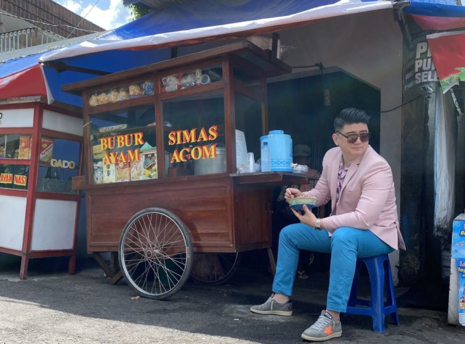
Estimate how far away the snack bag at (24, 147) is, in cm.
543.4
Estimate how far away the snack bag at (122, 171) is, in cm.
471.5
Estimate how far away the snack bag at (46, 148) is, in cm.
546.9
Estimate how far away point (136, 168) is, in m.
4.621
